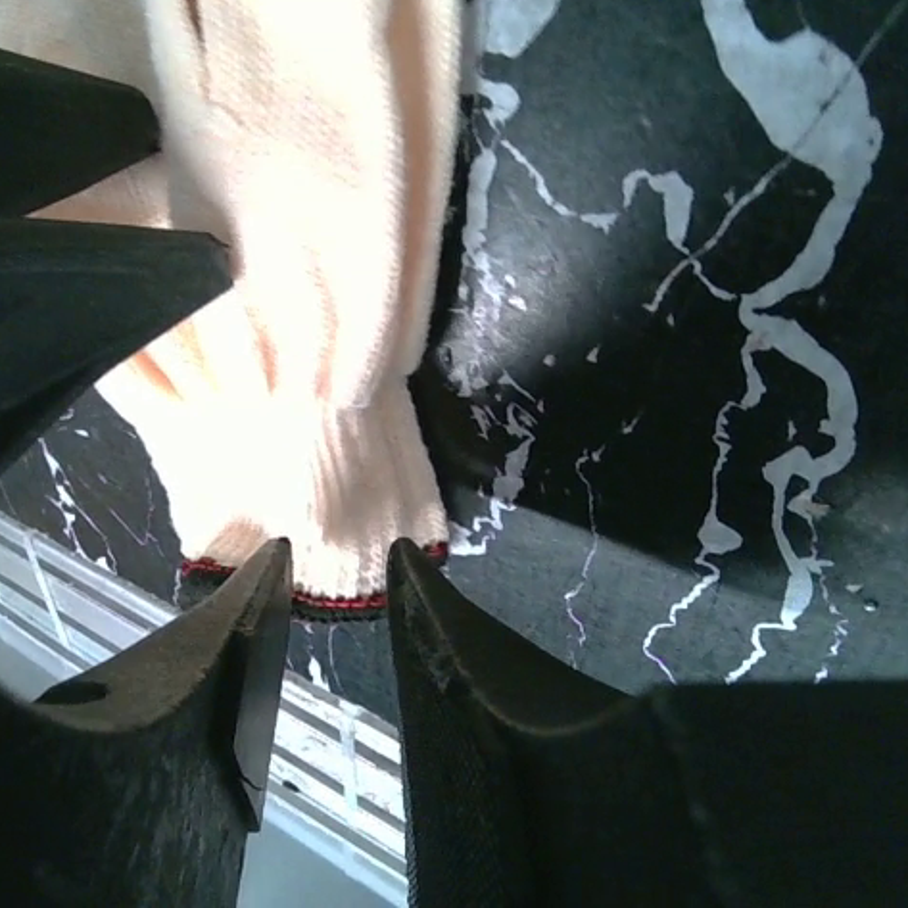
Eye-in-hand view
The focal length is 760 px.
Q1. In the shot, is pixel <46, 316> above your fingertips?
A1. Yes.

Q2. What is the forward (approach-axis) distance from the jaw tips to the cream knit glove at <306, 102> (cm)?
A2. It's 3.8 centimetres.

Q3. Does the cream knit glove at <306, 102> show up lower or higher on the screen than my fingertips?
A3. In the image, the cream knit glove at <306, 102> appears higher than the fingertips.

